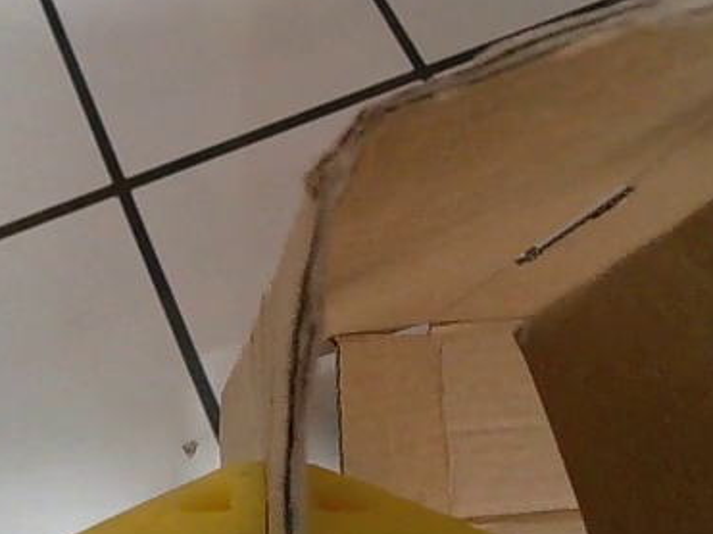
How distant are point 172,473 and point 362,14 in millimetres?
152

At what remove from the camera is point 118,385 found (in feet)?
0.643

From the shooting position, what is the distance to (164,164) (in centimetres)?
21.8

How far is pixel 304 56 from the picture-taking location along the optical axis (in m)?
0.236

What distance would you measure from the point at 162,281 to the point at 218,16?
0.090m

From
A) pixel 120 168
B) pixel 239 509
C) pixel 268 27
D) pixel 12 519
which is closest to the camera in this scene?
pixel 239 509

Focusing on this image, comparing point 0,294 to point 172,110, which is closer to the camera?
point 0,294

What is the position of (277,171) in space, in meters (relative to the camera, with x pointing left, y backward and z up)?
(0.023, -0.222, 0.028)

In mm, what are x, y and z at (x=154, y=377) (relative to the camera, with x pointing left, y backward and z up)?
(53, -198, -29)

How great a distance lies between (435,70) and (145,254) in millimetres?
107

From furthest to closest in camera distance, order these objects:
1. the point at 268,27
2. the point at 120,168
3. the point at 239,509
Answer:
the point at 268,27 → the point at 120,168 → the point at 239,509

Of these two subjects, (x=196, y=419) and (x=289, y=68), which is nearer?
(x=196, y=419)

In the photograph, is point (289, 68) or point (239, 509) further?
point (289, 68)

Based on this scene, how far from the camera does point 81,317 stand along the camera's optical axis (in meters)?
0.200

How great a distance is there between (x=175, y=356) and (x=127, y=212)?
0.044 metres

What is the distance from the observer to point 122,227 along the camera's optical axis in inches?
8.26

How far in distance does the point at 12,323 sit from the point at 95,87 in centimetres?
7.6

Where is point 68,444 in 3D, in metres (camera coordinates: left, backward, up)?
(0.074, -0.189, -0.046)

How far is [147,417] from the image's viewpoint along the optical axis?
0.637 feet

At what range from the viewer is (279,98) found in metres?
0.230

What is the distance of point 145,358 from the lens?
0.199 meters

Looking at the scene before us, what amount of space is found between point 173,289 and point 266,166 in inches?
1.80

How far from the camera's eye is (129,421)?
0.634 ft
